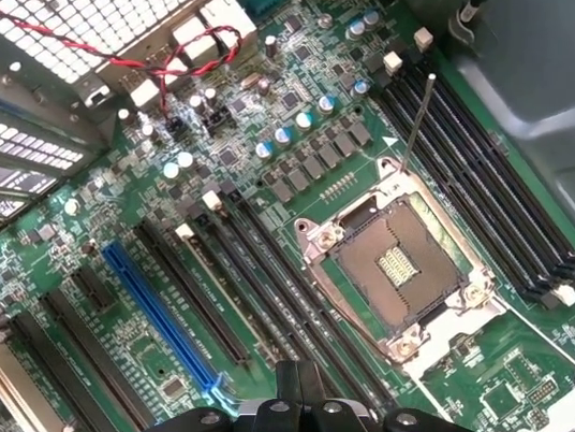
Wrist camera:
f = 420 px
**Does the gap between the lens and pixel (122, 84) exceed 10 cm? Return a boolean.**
true

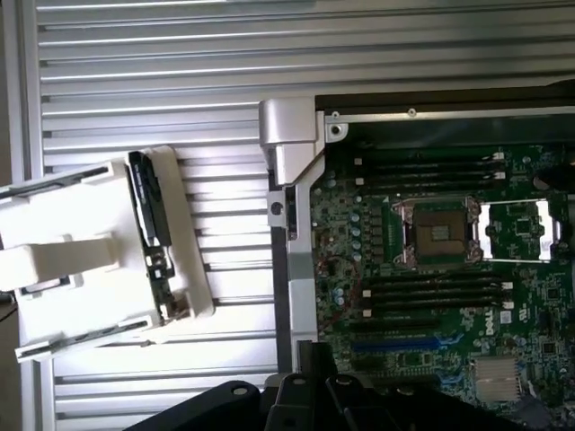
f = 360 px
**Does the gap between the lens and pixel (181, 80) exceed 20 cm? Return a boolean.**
true

